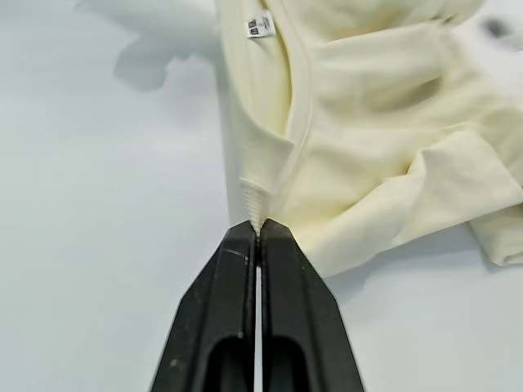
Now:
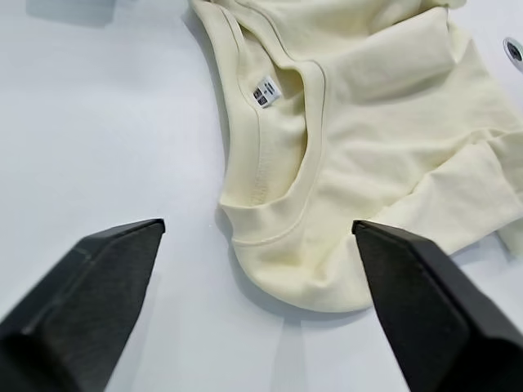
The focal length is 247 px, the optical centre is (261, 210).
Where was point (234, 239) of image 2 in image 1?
moved
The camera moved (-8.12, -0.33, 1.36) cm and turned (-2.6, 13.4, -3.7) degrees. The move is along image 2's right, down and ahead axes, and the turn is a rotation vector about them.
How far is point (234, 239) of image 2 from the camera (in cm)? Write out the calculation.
Match in image 1: it moved, so can't triangulate
Depth ≈ 12.5 cm
